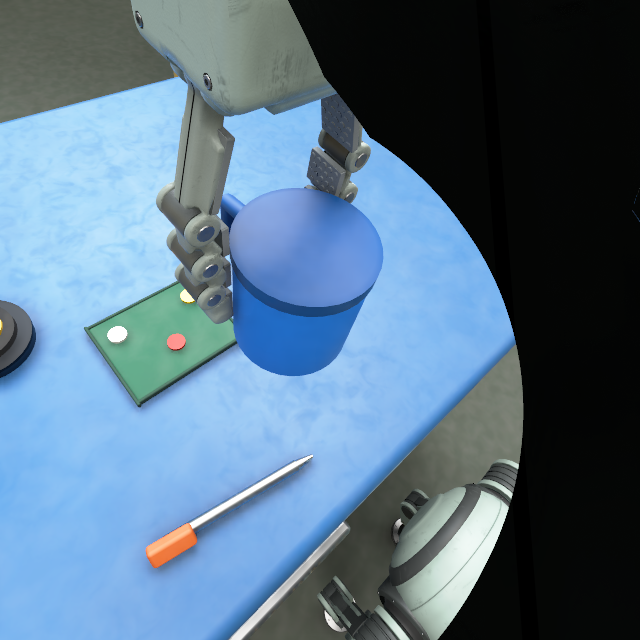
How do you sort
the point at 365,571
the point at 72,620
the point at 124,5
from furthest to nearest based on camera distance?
1. the point at 124,5
2. the point at 365,571
3. the point at 72,620

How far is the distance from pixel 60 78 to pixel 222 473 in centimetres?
245.2

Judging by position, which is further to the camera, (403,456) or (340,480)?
(403,456)

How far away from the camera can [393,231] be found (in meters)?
0.696

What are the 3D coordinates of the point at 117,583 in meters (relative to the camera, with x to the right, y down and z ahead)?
(-0.192, 0.250, 0.388)

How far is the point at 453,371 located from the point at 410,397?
8.0 centimetres

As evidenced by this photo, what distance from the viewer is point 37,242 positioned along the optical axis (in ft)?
1.856

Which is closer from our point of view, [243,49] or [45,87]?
[243,49]

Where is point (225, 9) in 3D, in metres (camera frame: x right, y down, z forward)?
(-0.021, -0.069, 0.091)

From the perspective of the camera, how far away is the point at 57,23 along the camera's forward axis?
2.313 metres

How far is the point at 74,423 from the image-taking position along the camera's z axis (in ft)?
1.490

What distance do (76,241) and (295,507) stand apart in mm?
466

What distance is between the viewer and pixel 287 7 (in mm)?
97

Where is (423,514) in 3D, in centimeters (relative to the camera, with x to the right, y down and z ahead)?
(17.8, 33.5, 70.5)

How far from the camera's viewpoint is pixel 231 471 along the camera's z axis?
0.456m

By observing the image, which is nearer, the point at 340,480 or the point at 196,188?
the point at 196,188

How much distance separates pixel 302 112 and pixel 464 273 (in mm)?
466

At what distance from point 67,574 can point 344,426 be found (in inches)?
12.32

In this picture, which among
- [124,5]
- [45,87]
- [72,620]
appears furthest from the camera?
[124,5]

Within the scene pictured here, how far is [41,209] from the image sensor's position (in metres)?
0.596

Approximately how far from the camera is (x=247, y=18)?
0.304 ft

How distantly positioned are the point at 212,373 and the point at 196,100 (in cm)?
41.8

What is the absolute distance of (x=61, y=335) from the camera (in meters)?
0.503
